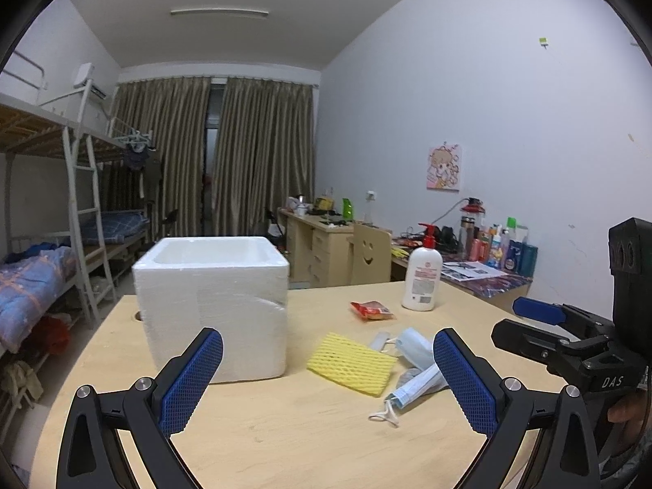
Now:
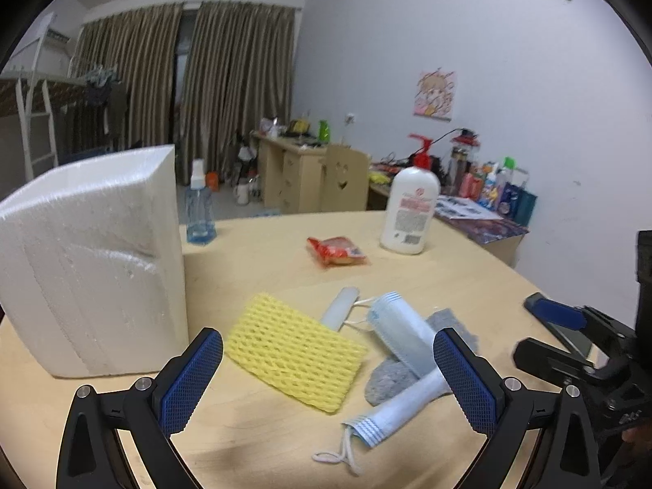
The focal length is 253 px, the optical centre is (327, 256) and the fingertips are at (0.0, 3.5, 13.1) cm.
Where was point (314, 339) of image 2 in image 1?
[365, 355]
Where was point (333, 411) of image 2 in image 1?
[378, 394]
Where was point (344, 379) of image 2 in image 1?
[384, 374]
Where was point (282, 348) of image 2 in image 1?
[345, 360]
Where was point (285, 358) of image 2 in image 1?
[348, 366]
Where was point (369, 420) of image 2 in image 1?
[400, 389]
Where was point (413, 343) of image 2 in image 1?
[424, 356]
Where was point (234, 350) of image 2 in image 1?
[316, 363]
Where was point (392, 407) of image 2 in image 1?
[414, 380]
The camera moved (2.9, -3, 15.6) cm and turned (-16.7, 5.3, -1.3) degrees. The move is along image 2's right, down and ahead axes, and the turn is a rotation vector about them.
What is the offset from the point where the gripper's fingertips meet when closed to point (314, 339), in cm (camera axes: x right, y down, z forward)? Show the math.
Match in image 1: (365, 355)
Lens distortion: too large to triangulate
Depth by eye ≈ 19.6 cm
Right of the camera ≈ -1.0 cm
Down from the camera ≈ 6.8 cm
From the fingertips = (right, down, depth) − fingertips = (-1.0, 6.8, 19.6) − (0.0, 3.5, 13.1) = (-1.0, 3.3, 6.5) cm
Between the fingers? no
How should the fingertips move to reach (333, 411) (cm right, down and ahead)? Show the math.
Match in image 1: (378, 394)
Lens distortion: significant, but it mostly cancels in the depth
Corrected for the turn = (378, 394) rotated by (16.7, -5.3, 1.3) degrees = (348, 309)
Shift in y = 309 − 411 = -102 px
Pixels from centre = 309 − 256 = 53 px
Depth = (focal length × move down − pixels from centre × move ahead) / shift = (253 × (-3) − 53 × 15.6) / (-102) = (-759 − 826.8) / (-102) = -1585.8 / (-102) = 15.5 cm
Right of the camera ≈ 0.5 cm
Down from the camera ≈ 11.0 cm
From the fingertips = (right, down, depth) − fingertips = (0.5, 11.0, 15.5) − (0.0, 3.5, 13.1) = (0.5, 7.5, 2.4) cm
Between the fingers? no
